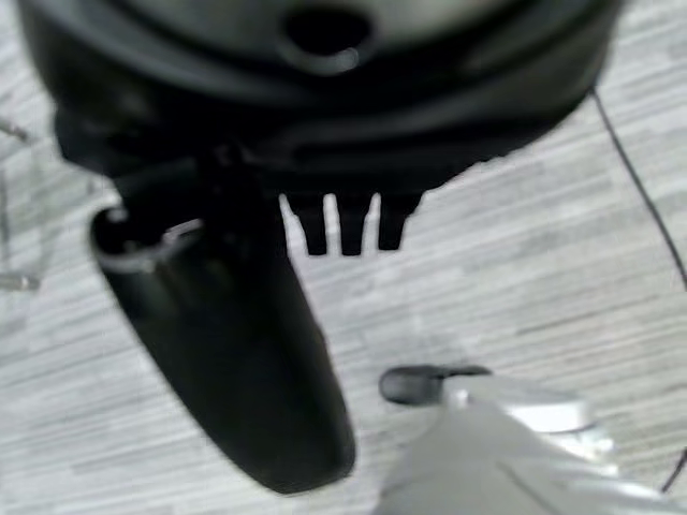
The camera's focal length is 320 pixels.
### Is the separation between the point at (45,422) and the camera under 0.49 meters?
no

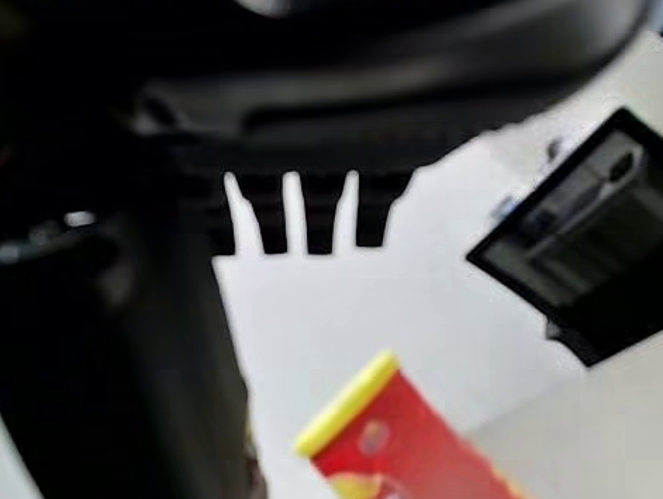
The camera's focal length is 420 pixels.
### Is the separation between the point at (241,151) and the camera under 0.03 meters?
no

